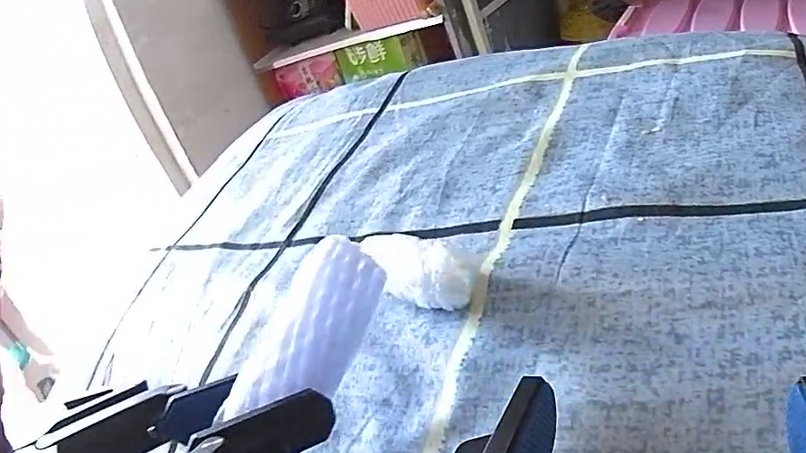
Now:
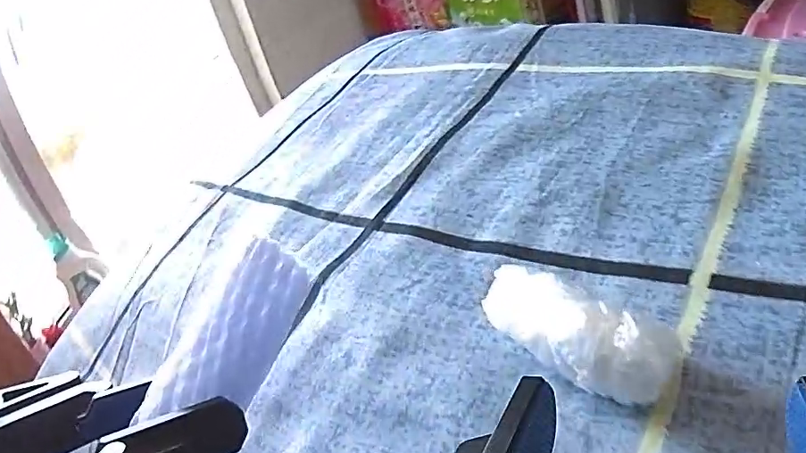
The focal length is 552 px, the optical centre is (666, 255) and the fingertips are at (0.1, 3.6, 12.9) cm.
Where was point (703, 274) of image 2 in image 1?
[508, 220]
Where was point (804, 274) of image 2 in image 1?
[579, 204]
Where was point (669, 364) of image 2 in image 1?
[471, 273]
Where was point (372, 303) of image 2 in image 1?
[288, 294]
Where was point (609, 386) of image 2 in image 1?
[438, 300]
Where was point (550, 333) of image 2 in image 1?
[402, 279]
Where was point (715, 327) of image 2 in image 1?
[512, 251]
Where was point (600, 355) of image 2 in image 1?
[424, 275]
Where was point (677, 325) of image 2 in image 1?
[488, 256]
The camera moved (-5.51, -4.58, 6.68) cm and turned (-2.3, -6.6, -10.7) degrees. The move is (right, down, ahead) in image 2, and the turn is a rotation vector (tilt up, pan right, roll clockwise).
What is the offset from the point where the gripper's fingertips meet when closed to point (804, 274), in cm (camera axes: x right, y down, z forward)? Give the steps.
Same point in image 1: (579, 204)
Lens distortion: small
With the camera's turn undone = (579, 204) rotated by (2.3, 6.6, 10.7) degrees = (656, 173)
Parallax in x = 656 - 804 = -148 px
Pixels from centre = 656 - 666 = -10 px
Depth = (focal length * move right - pixels from centre * move ahead) / parallax = (552 * (-5.51) - (-10) * 6.68) / (-148) = (-3041.52 - (-66.8)) / (-148) = -2974.72 / (-148) = 20.1 cm
Right of the camera: about 5.2 cm
Down from the camera: about 0.7 cm
From the fingertips = (right, down, depth) - fingertips = (5.2, 0.7, 20.1) - (0.1, 3.6, 12.9) = (5.1, -2.9, 7.2) cm
Between the fingers? no
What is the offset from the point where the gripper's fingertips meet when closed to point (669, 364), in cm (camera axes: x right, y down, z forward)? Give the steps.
Same point in image 1: (471, 273)
Lens distortion: small
With the camera's turn undone = (471, 273) rotated by (2.3, 6.6, 10.7) degrees = (542, 221)
Parallax in y = 221 - 364 = -143 px
Pixels from centre = 221 - 255 = -34 px
Depth = (focal length * move down - pixels from centre * move ahead) / parallax = (552 * (-4.58) - (-34) * 6.68) / (-143) = (-2528.16 - (-227.12)) / (-143) = -2301.04 / (-143) = 16.1 cm
Right of the camera = (x - centre x) * depth / focal length = (669 - 666) * 16.1 / 552 = 0.1 cm
Down from the camera = (y - centre y) * depth / focal length = (364 - 255) * 16.1 / 552 = 3.2 cm
From the fingertips = (right, down, depth) - fingertips = (0.1, 3.2, 16.1) - (0.1, 3.6, 12.9) = (0.0, -0.4, 3.2) cm
Between the fingers? no
